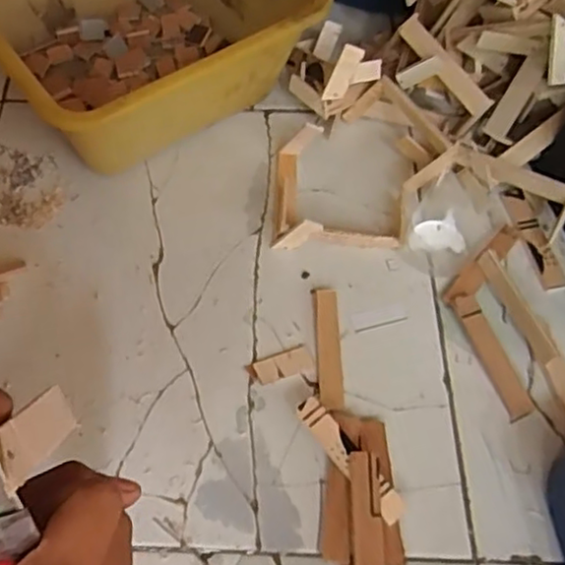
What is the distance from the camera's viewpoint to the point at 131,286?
0.537 meters

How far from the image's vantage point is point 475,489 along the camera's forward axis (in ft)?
1.618

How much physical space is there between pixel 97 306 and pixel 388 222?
262 millimetres

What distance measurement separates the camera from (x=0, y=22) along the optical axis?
606 millimetres

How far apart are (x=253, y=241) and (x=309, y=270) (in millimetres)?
54

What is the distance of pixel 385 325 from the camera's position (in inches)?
21.41

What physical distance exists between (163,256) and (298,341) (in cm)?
13.5

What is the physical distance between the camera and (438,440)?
1.660ft

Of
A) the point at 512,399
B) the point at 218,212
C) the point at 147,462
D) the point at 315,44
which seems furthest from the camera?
the point at 315,44

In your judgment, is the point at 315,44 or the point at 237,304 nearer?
the point at 237,304

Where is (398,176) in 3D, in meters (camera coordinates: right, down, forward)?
(0.104, -0.099, 0.617)

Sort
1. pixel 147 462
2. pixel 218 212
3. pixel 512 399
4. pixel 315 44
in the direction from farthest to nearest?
1. pixel 315 44
2. pixel 218 212
3. pixel 512 399
4. pixel 147 462

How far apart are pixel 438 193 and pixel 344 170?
0.287ft

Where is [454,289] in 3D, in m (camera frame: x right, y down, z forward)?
(0.138, 0.005, 0.558)

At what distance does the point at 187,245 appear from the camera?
0.558 meters

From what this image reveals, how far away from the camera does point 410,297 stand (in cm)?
55.8

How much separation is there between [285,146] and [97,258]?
0.654 feet

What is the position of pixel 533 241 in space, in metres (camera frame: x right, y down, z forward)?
(0.210, -0.036, 0.586)

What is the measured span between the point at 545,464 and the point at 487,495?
0.164 feet

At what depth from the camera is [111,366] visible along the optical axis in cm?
50.7

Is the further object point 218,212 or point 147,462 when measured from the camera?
point 218,212

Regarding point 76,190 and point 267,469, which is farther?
point 76,190

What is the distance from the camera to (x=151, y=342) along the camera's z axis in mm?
517
